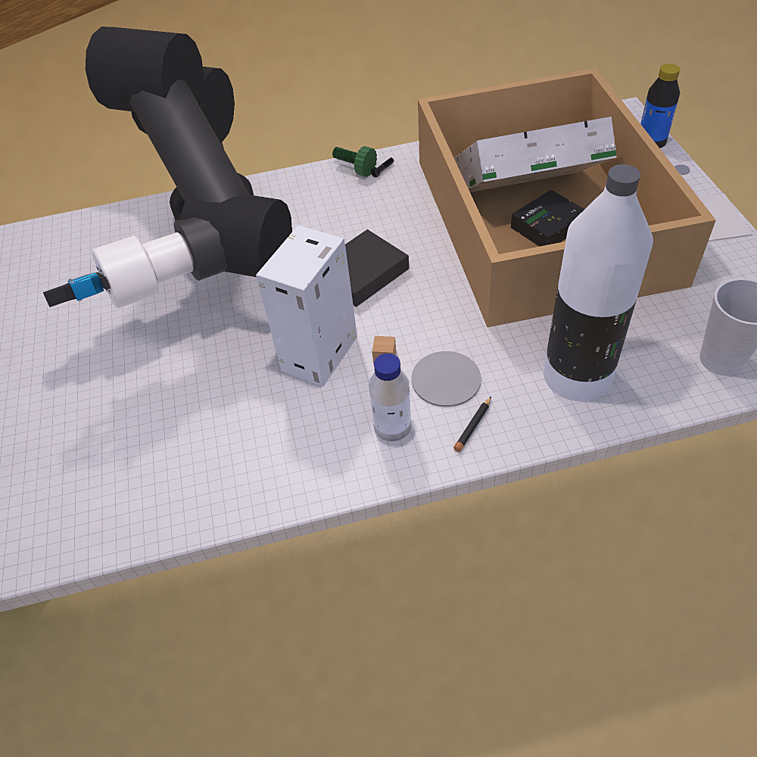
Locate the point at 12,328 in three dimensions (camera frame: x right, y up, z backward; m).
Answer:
(-0.539, 0.074, -1.077)

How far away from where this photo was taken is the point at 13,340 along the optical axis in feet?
3.481

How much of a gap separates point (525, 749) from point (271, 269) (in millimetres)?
1076

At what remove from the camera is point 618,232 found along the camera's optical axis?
73.2cm

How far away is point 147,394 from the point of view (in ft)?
3.216

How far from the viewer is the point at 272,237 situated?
93.5 centimetres

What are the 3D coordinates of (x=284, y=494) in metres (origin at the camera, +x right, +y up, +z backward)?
(-0.112, -0.138, -0.870)

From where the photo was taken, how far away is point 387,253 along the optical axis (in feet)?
3.551

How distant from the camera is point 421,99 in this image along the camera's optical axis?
117.0cm

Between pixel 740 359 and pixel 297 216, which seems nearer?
pixel 740 359

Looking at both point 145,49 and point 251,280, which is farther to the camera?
point 251,280

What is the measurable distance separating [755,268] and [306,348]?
0.659 metres

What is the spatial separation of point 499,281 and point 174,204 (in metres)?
0.561

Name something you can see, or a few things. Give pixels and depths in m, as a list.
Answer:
- box (546, 219): 1.103 m
- bolt (359, 160): 1.216 m

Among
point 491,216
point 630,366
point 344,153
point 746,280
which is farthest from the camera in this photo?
point 344,153

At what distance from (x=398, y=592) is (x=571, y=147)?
3.304 feet

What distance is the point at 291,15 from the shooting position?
336.7cm

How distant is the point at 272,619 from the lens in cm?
158.8
